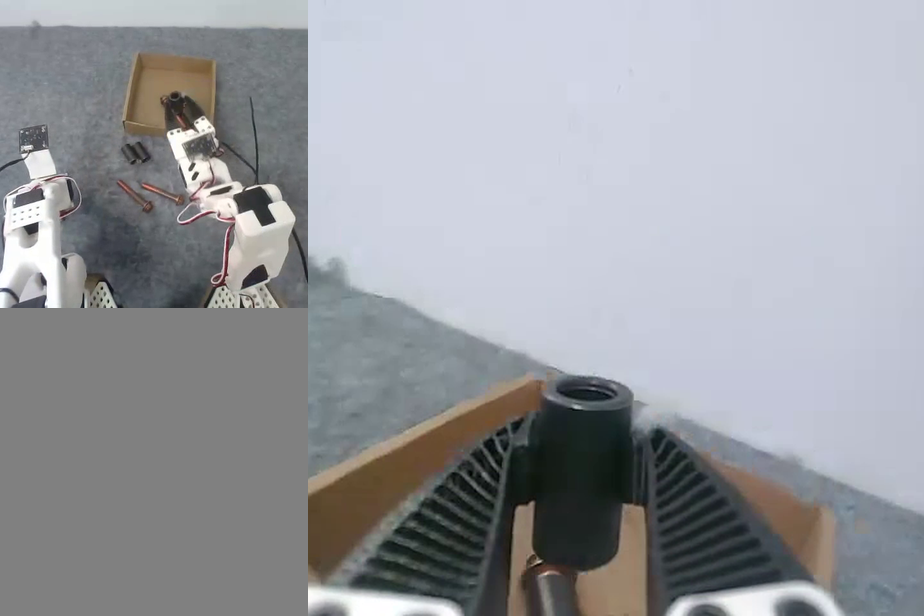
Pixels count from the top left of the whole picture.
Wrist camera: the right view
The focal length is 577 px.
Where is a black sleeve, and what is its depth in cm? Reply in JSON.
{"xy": [581, 494], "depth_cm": 11.0}
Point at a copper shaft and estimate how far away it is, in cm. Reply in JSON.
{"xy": [542, 584], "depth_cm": 19.5}
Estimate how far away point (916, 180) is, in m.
0.32
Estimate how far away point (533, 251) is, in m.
0.39
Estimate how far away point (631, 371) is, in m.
0.39
